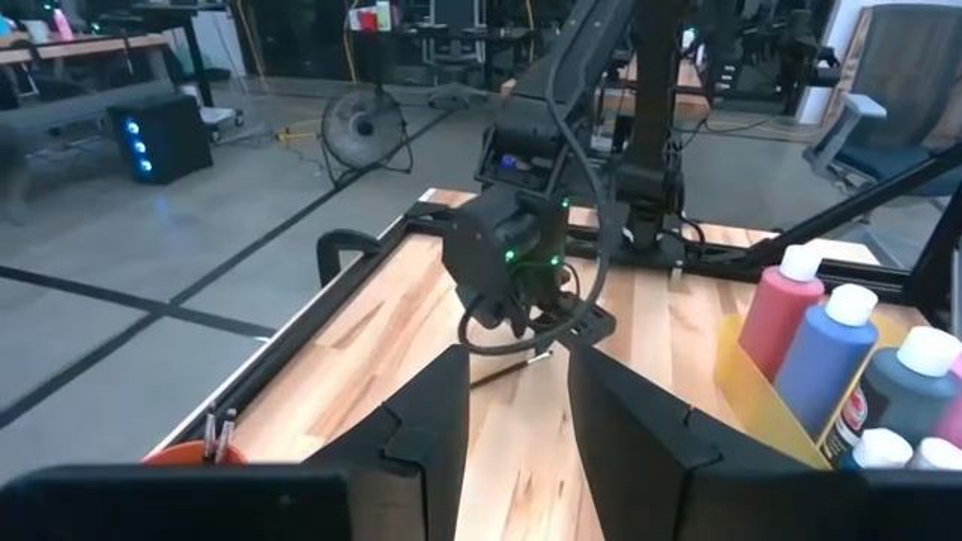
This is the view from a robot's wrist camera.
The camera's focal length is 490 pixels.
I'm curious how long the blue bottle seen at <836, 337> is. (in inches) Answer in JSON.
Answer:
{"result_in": 4.5}
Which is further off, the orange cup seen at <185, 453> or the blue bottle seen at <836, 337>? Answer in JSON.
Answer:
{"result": "blue bottle"}
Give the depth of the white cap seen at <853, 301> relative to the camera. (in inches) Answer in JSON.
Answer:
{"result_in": 14.4}
